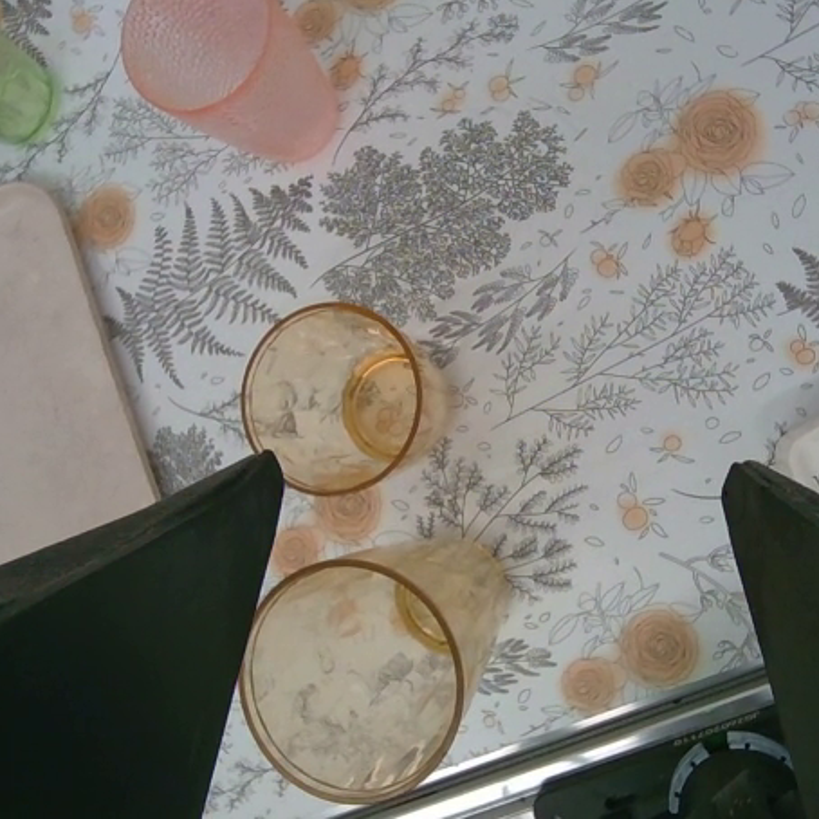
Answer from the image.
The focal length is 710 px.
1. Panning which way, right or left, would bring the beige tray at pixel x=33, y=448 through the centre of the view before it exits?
left
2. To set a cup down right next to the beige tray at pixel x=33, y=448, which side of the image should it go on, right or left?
left
